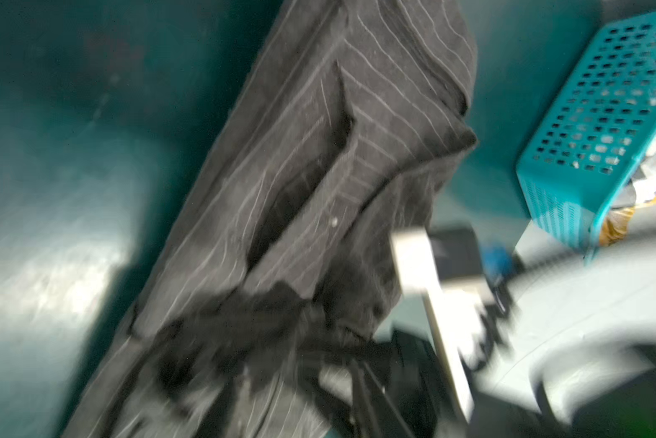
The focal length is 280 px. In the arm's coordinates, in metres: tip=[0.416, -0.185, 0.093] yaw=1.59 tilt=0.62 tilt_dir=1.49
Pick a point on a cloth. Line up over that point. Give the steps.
Cloth: at (344, 139)
Going straight down, the gripper lands at: (225, 280)
Offset right in the image ≈ 0.081 m
Offset up in the image ≈ 0.050 m
Image right, in the arm's axes = (cos(yaw), sin(yaw)) = (cos(1.59), sin(1.59)) = (-0.019, 1.000)
Image up, in the arm's axes = (-sin(yaw), cos(yaw)) = (-1.000, -0.019)
Move = offset right × image right + offset up × image up = 0.081 × (-0.019, 1.000) + 0.050 × (-1.000, -0.019) = (-0.052, 0.080) m
New position = tip + move = (0.416, -0.185) + (-0.052, 0.080) = (0.364, -0.105) m
Distance to move = √((-0.052)² + 0.080²) = 0.095 m
Lined up to begin with (within 0.02 m)? 0.095 ≥ 0.02, so no
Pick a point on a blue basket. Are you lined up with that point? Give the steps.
Blue basket: at (602, 108)
Going straight down, the gripper lands at: (225, 280)
Offset right in the image ≈ 0.422 m
Offset up in the image ≈ 0.041 m
Image right, in the arm's axes = (cos(yaw), sin(yaw)) = (cos(1.59), sin(1.59)) = (-0.019, 1.000)
Image up, in the arm's axes = (-sin(yaw), cos(yaw)) = (-1.000, -0.019)
Move = offset right × image right + offset up × image up = 0.422 × (-0.019, 1.000) + 0.041 × (-1.000, -0.019) = (-0.049, 0.421) m
New position = tip + move = (0.416, -0.185) + (-0.049, 0.421) = (0.367, 0.236) m
Distance to move = √((-0.049)² + 0.421²) = 0.424 m
Lined up (within 0.02 m)? 0.424 ≥ 0.02, so no
